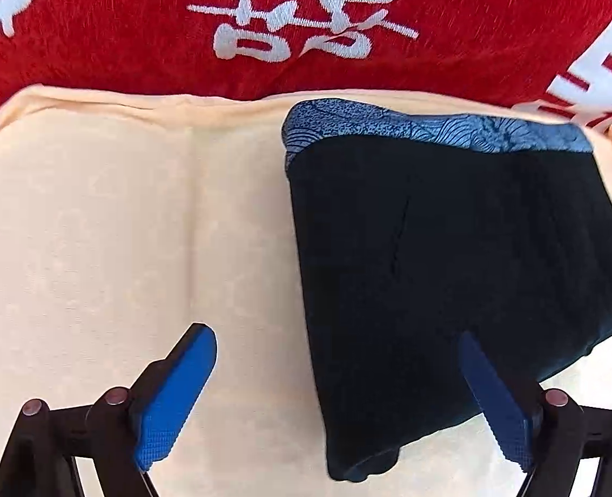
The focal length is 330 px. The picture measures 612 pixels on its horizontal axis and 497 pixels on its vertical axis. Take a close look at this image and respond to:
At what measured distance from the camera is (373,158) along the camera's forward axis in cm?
17.7

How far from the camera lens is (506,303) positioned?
0.163 metres

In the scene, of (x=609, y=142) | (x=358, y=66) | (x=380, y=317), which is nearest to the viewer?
(x=380, y=317)

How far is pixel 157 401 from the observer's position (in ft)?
0.249

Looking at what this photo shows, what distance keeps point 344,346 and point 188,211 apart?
16.5 centimetres

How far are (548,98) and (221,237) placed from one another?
14.76 inches

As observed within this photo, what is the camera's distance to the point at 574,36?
19.6 cm

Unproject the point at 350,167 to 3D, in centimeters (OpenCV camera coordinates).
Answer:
(2.4, -4.3, 17.4)

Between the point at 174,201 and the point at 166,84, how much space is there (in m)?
0.112

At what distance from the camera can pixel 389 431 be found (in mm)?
134

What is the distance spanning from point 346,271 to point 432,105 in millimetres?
219

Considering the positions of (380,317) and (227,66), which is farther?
(227,66)

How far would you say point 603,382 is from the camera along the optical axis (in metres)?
0.220

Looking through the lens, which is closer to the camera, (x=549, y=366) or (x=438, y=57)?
(x=549, y=366)

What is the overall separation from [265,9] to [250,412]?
28.6 cm

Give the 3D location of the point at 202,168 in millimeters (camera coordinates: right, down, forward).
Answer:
(-86, -65, 262)

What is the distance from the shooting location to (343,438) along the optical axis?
0.445ft

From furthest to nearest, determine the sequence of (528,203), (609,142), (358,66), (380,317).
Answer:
(609,142) > (358,66) > (528,203) > (380,317)

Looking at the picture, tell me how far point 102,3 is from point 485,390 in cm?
33.0

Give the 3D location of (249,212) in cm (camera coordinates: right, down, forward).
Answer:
(-4.3, -2.7, 25.2)

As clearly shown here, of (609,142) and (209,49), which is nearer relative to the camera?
(209,49)

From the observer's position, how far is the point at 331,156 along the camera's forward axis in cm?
17.7

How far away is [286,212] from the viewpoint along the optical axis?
0.253 meters
